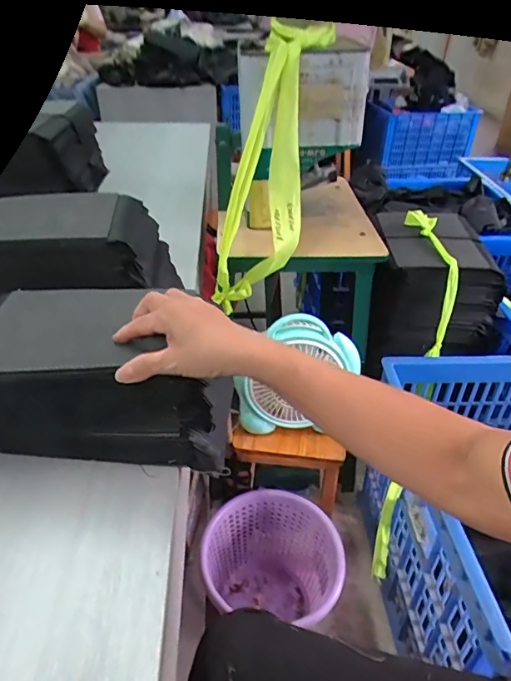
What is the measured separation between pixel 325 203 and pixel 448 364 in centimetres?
46.0

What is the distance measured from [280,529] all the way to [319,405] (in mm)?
851

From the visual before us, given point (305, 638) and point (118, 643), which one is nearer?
point (118, 643)

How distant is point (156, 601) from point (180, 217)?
897 mm

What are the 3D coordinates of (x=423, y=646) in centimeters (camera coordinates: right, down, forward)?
(31.7, 57.8, 91.2)

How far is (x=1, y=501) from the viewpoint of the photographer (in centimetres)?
49.7

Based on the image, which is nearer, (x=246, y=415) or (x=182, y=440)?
(x=182, y=440)

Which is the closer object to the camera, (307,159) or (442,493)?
(442,493)

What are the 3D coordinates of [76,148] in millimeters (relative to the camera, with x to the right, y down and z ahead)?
(-412, -441, 1109)

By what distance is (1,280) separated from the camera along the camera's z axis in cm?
63.0

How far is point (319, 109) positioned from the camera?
90.2 cm

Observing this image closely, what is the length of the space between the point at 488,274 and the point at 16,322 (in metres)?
0.99

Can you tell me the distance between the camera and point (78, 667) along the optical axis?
1.248ft

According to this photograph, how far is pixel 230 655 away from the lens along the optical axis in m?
0.48

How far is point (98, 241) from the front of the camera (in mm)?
613

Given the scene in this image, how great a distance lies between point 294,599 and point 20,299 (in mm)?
944

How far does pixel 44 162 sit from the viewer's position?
3.368ft

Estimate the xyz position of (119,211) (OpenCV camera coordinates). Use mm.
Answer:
(-191, -181, 678)

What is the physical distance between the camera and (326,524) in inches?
38.65

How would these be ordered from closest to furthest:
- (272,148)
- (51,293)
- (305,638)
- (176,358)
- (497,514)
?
(497,514)
(176,358)
(305,638)
(51,293)
(272,148)

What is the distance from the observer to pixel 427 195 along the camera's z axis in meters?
1.75

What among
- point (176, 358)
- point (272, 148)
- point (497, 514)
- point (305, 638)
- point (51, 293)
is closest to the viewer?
point (497, 514)

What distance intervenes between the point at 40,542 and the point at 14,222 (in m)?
0.39
